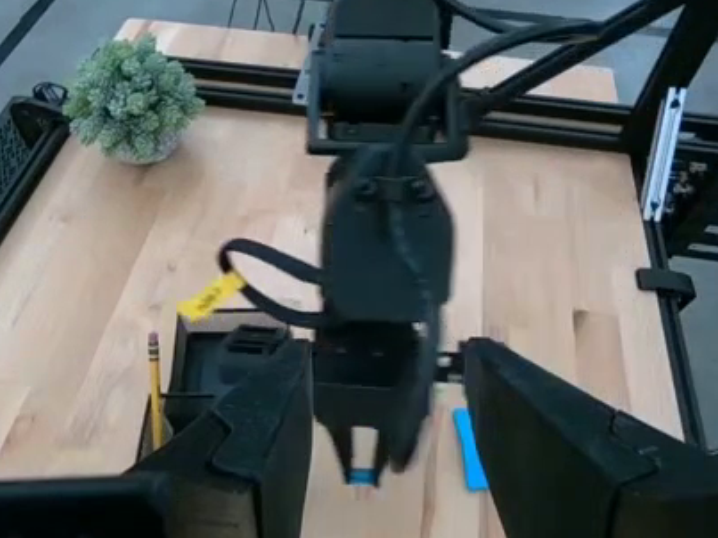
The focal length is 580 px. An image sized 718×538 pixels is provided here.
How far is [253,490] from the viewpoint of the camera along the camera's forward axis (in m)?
0.06

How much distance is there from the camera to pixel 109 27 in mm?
2278

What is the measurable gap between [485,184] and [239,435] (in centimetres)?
68.6

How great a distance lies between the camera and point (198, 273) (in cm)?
62.3

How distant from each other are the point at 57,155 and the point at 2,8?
2176 mm

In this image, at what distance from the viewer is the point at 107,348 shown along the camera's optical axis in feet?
1.85

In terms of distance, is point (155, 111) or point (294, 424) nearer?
point (294, 424)

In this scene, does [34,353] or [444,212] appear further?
[34,353]

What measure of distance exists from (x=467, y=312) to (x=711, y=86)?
2206 mm

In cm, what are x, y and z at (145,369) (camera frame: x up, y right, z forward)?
(-9.8, -20.8, 55.4)

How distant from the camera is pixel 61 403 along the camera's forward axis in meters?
0.53

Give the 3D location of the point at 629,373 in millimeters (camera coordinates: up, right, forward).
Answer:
(-103, 267, 580)

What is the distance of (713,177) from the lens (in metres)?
0.77

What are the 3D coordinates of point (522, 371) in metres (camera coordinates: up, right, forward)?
(-0.016, 0.025, 0.090)

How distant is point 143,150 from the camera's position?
633mm

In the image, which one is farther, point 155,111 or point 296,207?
point 296,207

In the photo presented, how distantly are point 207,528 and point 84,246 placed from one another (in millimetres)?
661

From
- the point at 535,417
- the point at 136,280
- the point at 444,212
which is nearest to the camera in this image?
the point at 535,417

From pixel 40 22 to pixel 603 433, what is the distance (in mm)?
2778

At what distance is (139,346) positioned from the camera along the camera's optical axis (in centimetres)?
56.8

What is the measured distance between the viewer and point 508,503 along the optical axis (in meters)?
0.09

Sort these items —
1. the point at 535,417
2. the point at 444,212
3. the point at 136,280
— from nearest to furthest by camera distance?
the point at 535,417 < the point at 444,212 < the point at 136,280

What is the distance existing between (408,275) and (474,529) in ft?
1.07
